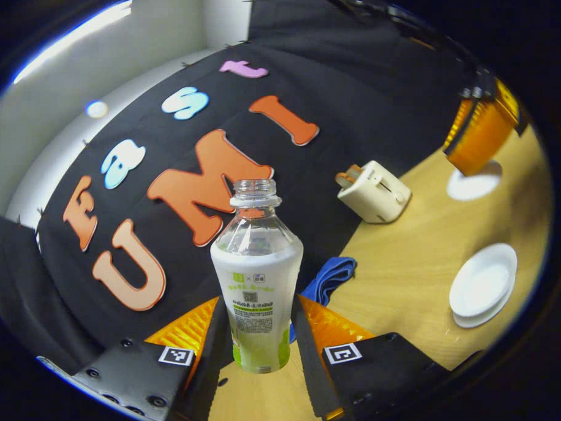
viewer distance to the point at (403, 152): 568 millimetres
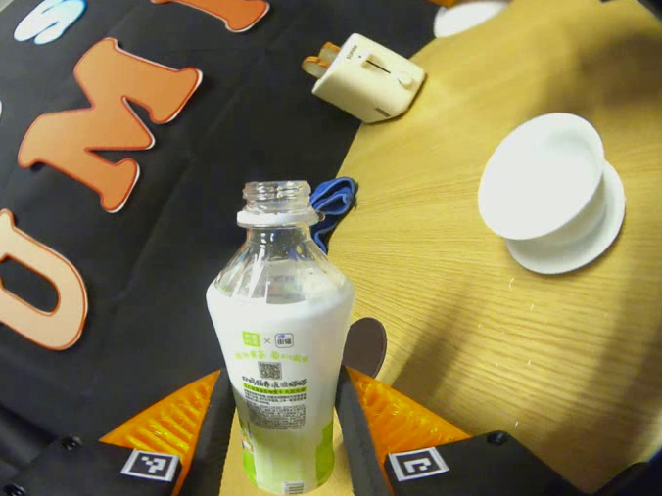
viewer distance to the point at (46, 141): 369 millimetres
